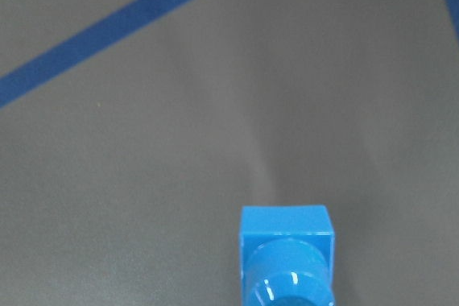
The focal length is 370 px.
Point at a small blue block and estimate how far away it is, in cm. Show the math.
Location: (287, 241)
Edges: (241, 272), (332, 271)
Apparent size = sqrt((332 - 241)^2 + (272 - 271)^2) = 91 px
Physical size: about 3.2 cm
Depth = focal length * physical size / apparent size = 370 * 3.2 / 91 = 13.0 cm
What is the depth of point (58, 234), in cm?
17.9
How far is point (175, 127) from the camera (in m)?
0.166
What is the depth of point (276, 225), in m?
0.141
